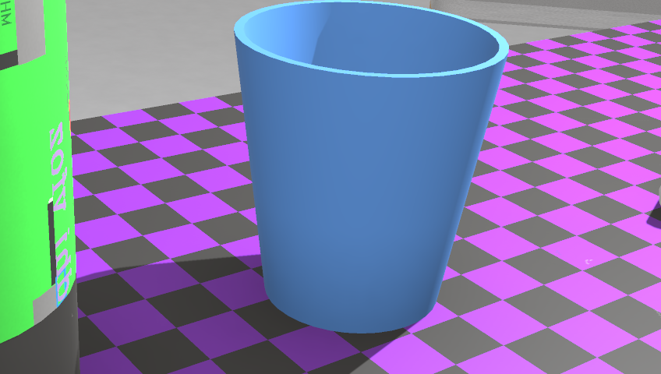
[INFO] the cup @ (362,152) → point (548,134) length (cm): 24.0
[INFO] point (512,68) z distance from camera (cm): 62.1
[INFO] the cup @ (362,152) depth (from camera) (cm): 30.4
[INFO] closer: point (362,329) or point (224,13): point (362,329)
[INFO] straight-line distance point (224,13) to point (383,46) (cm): 278.3
